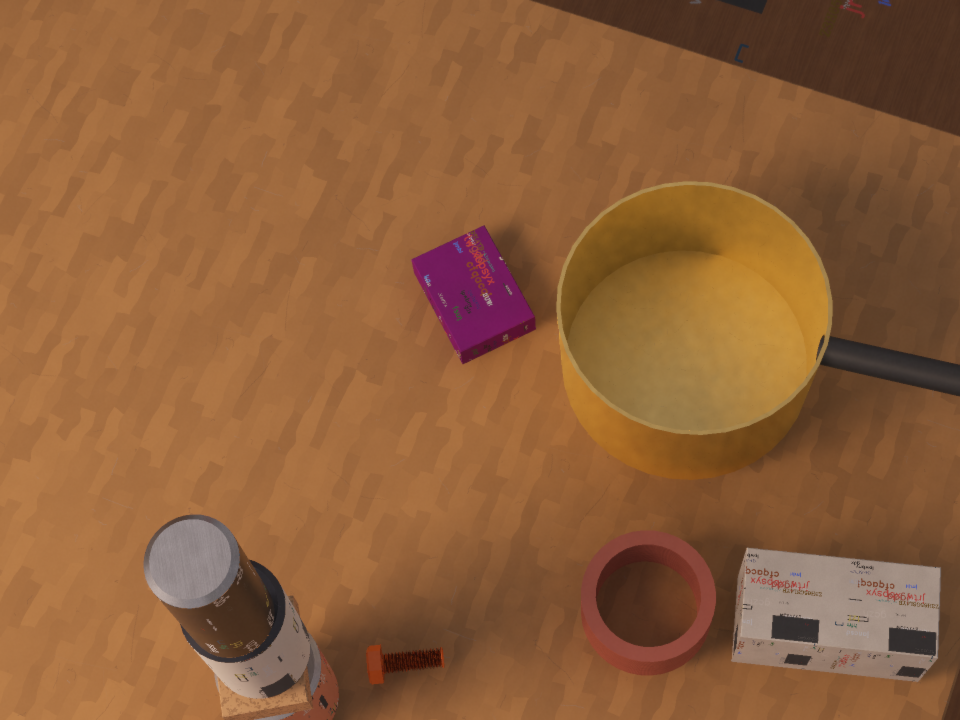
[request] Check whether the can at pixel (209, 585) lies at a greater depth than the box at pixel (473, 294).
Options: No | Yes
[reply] No
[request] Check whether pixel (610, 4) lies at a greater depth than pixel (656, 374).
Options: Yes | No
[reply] Yes
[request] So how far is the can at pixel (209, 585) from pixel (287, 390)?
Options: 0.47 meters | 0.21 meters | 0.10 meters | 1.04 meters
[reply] 0.47 meters
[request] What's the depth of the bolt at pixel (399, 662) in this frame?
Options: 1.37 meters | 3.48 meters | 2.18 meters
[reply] 1.37 meters
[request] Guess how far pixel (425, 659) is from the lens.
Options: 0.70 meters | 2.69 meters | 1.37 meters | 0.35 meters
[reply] 1.37 meters
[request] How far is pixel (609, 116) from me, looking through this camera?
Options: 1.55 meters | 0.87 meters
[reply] 1.55 meters
